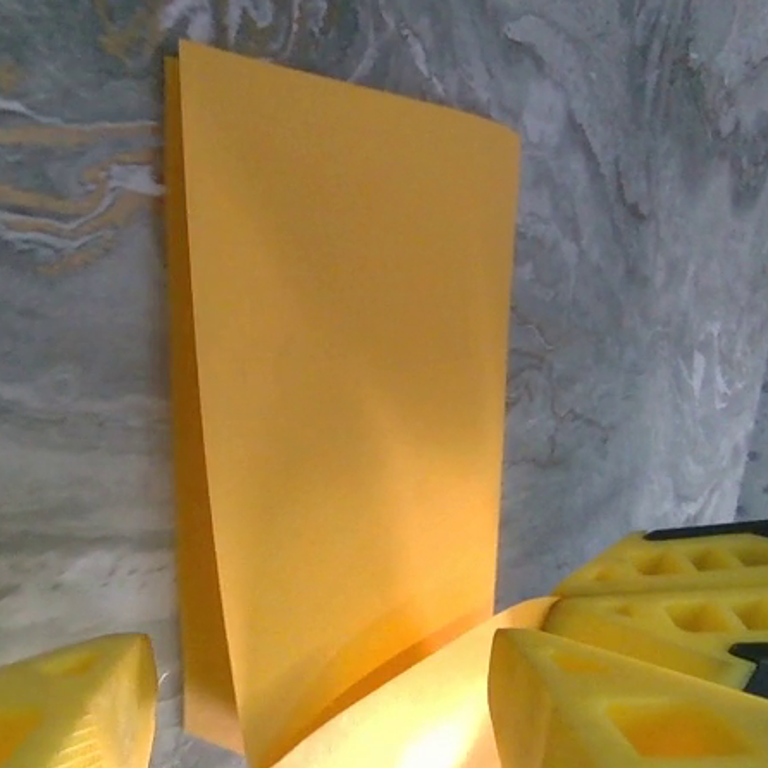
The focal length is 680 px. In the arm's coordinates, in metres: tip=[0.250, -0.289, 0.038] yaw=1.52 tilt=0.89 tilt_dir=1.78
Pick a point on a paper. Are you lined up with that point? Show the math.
Paper: at (341, 214)
Where the gripper would land, going straight down: (220, 617)
Offset right in the image ≈ 0.029 m
Offset up in the image ≈ 0.062 m
Image right, in the arm's axes = (cos(yaw), sin(yaw)) = (cos(1.52), sin(1.52)) = (0.051, 0.999)
Image up, in the arm's axes = (-sin(yaw), cos(yaw)) = (-0.999, 0.051)
Move = offset right × image right + offset up × image up = 0.029 × (0.051, 0.999) + 0.062 × (-0.999, 0.051) = (-0.060, 0.032) m
Goal = tip + move = (0.250, -0.289) + (-0.060, 0.032) = (0.190, -0.257) m
Length of the move = √((-0.060)² + 0.032²) = 0.068 m
Lined up (within 0.02 m)? 0.068 ≥ 0.02, so no
